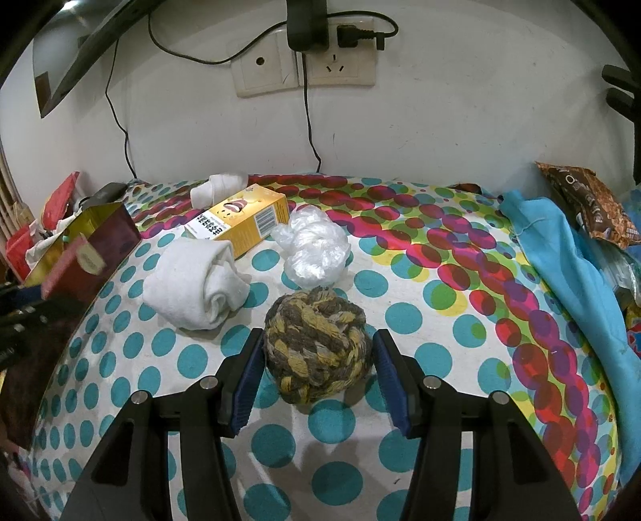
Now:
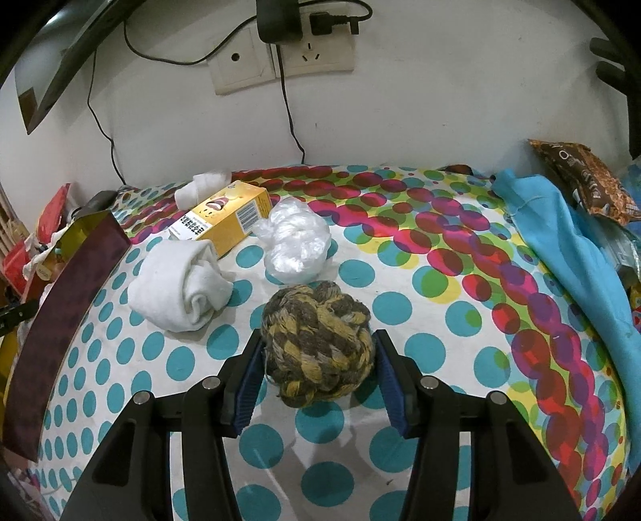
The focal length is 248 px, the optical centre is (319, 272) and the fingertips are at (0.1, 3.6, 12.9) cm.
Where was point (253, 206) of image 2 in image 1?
[272, 211]
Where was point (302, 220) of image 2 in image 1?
[322, 228]
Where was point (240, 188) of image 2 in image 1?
[258, 192]
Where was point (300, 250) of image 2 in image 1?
[321, 258]
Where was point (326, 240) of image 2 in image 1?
[346, 250]
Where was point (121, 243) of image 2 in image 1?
[131, 237]
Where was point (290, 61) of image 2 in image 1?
[314, 71]
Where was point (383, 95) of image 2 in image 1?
[400, 112]
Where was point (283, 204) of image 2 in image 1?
[304, 212]
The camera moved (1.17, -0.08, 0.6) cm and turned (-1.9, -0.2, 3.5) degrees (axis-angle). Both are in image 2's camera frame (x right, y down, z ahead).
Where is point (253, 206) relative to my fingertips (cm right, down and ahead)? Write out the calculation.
Same point in image 1: (272, 211)
Lens distortion: small
Corrected for the turn = (272, 211) rotated by (1.9, 0.2, -3.5) degrees = (269, 205)
Disparity in x = 269 - 253 = 16 px
Pixels from centre = 269 - 319 = -50 px
Depth = (focal length * move right - pixels from centre * move ahead) / disparity = (248 * 1.17 - (-50) * 0.6) / 16 = (290.16 - (-30)) / 16 = 320.16 / 16 = 20.0 cm
Right of the camera: about -5.6 cm
Down from the camera: about -5.6 cm
Offset = (right, down, depth) - fingertips = (-5.6, -5.6, 20.0) - (0.1, 3.6, 12.9) = (-5.7, -9.2, 7.1) cm
Between the fingers? no
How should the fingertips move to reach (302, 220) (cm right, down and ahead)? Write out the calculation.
Same point in image 1: (322, 228)
Lens distortion: small
Corrected for the turn = (322, 228) rotated by (1.9, 0.2, -3.5) degrees = (320, 219)
Disparity in x = 320 - 302 = 18 px
Pixels from centre = 320 - 319 = 1 px
Depth = (focal length * move right - pixels from centre * move ahead) / disparity = (248 * 1.17 - 1 * 0.6) / 18 = (290.16 - 0.6) / 18 = 289.56 / 18 = 16.1 cm
Right of the camera = (x - centre x) * depth / focal length = (302 - 319) * 16.1 / 248 = -1.1 cm
Down from the camera = (y - centre y) * depth / focal length = (220 - 272) * 16.1 / 248 = -3.4 cm
Offset = (right, down, depth) - fingertips = (-1.1, -3.4, 16.1) - (0.1, 3.6, 12.9) = (-1.2, -7.0, 3.2) cm
Between the fingers? no
